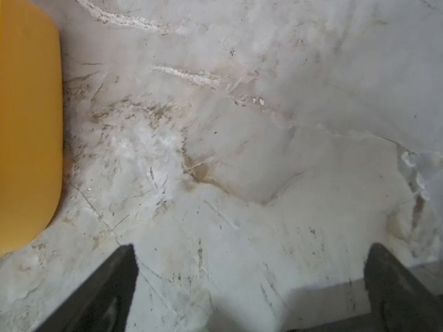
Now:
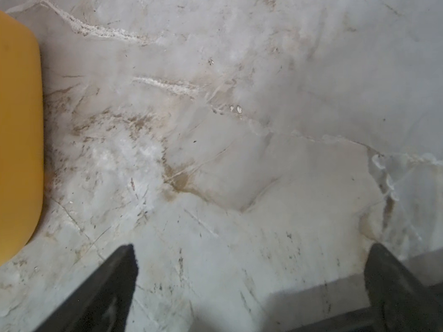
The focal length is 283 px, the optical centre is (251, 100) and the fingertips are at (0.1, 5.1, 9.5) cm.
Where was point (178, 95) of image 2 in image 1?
[199, 85]
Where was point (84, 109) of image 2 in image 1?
[103, 97]
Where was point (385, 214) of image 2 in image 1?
[415, 213]
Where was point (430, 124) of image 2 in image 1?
out of view
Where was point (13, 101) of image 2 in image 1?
[35, 87]
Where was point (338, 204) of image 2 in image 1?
[365, 201]
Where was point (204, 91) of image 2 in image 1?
[225, 82]
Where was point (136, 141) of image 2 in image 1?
[155, 130]
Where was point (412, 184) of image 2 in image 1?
out of view
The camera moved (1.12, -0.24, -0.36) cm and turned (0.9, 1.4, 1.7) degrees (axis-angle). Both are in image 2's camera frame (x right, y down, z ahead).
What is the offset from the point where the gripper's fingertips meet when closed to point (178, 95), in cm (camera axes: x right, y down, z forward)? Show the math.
Match in image 1: (199, 85)
Lens distortion: small
Corrected for the turn = (199, 85) rotated by (-0.9, -1.4, -1.7) degrees = (191, 91)
Shift in x = 191 - 178 = 13 px
Pixels from centre = 191 - 251 = -60 px
Depth = (focal length · move right - pixels from centre · move ahead) / shift = (283 · 1.12 - (-60) · (-0.36)) / 13 = (316.96 - 21.6) / 13 = 295.36 / 13 = 22.7 cm
Right of the camera = (x - centre x) · depth / focal length = (178 - 251) · 22.7 / 283 = -5.9 cm
Down from the camera = (y - centre y) · depth / focal length = (95 - 100) · 22.7 / 283 = -0.4 cm
From the fingertips = (right, down, depth) - fingertips = (-5.9, -0.4, 22.7) - (0.1, 5.1, 9.5) = (-6.0, -5.5, 13.2) cm
Is that point where the fingertips would close? no
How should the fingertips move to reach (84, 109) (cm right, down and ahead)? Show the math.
Match in image 1: (103, 97)
Lens distortion: small
Corrected for the turn = (103, 97) rotated by (-0.9, -1.4, -1.7) degrees = (94, 106)
Shift in x = 94 - 84 = 10 px
Pixels from centre = 94 - 251 = -157 px
Depth = (focal length · move right - pixels from centre · move ahead) / shift = (283 · 1.12 - (-157) · (-0.36)) / 10 = (316.96 - 56.52) / 10 = 260.44 / 10 = 26.0 cm
Right of the camera = (x - centre x) · depth / focal length = (84 - 251) · 26.0 / 283 = -15.3 cm
Down from the camera = (y - centre y) · depth / focal length = (109 - 100) · 26.0 / 283 = 0.8 cm
From the fingertips = (right, down, depth) - fingertips = (-15.3, 0.8, 26.0) - (0.1, 5.1, 9.5) = (-15.4, -4.3, 16.5) cm
Is that point where the fingertips would close? no
